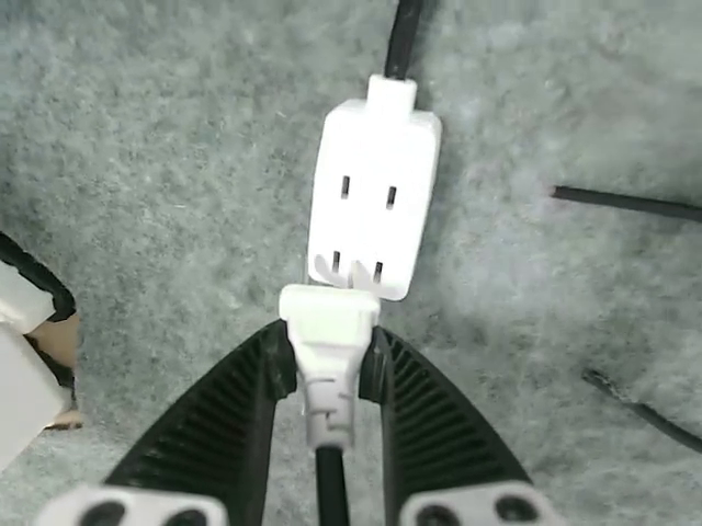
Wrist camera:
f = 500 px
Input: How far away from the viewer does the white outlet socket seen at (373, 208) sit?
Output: Depth: 145 mm.
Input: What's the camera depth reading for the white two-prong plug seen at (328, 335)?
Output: Approximately 125 mm.
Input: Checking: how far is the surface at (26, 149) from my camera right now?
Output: Close to 170 mm.
